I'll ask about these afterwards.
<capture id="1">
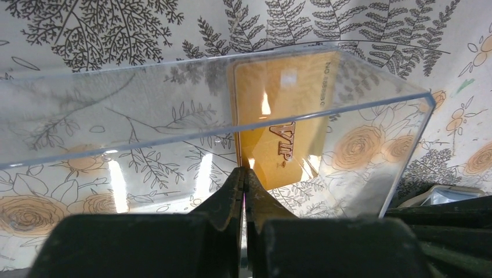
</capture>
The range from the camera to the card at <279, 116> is 14.1 cm.
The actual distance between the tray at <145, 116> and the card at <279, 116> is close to 7.1 cm.
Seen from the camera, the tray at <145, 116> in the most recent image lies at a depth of 12.7 cm.
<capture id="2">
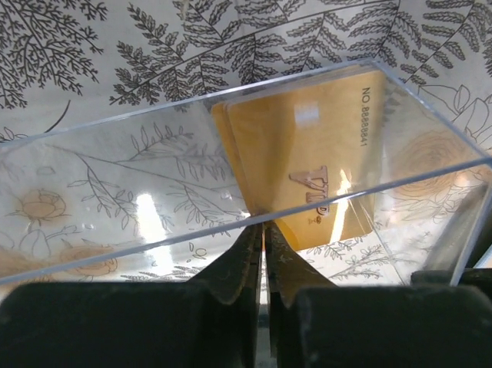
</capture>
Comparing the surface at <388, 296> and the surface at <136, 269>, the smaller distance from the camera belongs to the surface at <388, 296>.
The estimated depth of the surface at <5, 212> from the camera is 14.8 cm.
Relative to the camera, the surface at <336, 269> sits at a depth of 19.9 cm.
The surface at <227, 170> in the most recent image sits 14.1 cm from the camera.
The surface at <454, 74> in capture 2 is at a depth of 11.9 cm.
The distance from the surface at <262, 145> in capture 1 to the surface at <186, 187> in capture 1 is 5.7 cm.
